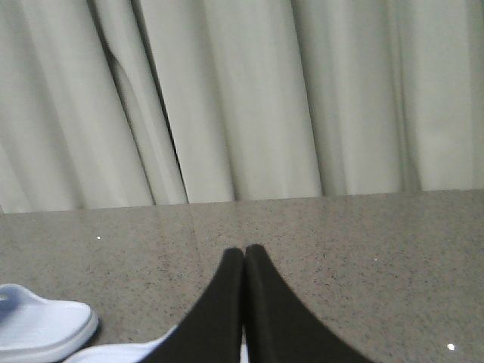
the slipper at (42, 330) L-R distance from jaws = 0.23 m left
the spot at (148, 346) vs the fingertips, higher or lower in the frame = lower
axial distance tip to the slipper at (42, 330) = 0.25 m
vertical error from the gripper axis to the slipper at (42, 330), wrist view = 0.26 m down
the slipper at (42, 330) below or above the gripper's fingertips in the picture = below
